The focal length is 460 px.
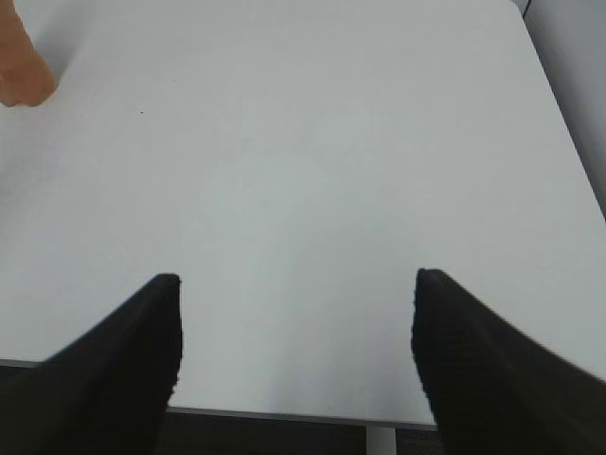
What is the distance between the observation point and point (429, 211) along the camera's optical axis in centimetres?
43.3

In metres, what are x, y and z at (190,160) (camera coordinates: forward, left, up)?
(0.467, 0.115, 0.050)

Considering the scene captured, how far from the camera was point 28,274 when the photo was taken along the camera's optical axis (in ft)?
1.275

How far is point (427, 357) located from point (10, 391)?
0.274 feet

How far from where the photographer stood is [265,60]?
1.857ft

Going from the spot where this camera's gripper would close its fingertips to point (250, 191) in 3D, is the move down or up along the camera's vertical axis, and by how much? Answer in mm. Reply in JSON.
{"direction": "up", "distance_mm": 43}

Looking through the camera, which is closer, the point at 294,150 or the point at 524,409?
the point at 524,409

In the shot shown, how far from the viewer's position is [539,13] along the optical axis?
0.646 metres

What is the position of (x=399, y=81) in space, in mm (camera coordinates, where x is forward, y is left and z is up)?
(545, -109, 151)

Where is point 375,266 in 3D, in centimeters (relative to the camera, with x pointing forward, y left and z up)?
(39.7, -6.0, -4.8)

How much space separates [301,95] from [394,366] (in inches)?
12.38

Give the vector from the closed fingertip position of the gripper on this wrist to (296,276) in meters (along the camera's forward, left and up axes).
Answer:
(0.270, 0.006, -0.030)

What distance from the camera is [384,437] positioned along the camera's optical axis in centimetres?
33.8

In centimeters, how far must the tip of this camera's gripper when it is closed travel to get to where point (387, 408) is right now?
24.5

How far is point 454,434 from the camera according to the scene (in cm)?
9.7

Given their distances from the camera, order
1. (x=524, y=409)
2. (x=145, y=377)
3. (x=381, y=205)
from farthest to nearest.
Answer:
(x=381, y=205), (x=145, y=377), (x=524, y=409)

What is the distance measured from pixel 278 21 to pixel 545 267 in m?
0.440

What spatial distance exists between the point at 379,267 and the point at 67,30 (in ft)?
1.639

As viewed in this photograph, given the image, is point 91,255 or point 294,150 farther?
point 294,150

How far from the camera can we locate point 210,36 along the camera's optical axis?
59.4 centimetres

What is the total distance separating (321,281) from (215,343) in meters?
0.098

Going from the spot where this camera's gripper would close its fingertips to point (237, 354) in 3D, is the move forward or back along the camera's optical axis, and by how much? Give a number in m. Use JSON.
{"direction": "forward", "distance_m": 0.230}

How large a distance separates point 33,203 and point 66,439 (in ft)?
1.417

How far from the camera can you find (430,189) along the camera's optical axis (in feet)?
1.472

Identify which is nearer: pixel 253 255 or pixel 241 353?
pixel 241 353

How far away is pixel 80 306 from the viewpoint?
14.64 inches

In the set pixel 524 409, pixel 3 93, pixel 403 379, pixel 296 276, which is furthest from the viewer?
pixel 3 93
